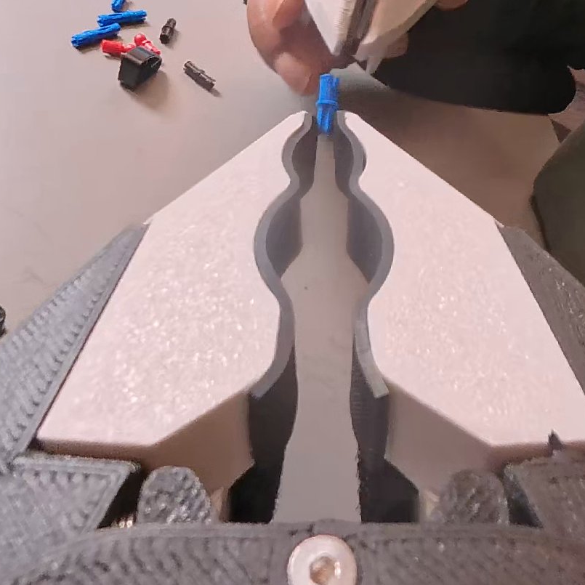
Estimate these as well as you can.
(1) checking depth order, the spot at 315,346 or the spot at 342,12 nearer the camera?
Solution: The spot at 342,12.
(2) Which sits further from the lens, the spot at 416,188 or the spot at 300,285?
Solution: The spot at 300,285.
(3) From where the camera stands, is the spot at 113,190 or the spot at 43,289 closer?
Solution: The spot at 43,289.
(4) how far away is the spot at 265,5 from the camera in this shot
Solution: Roughly 165 millimetres.
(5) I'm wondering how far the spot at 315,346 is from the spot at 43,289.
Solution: Roughly 89 millimetres.
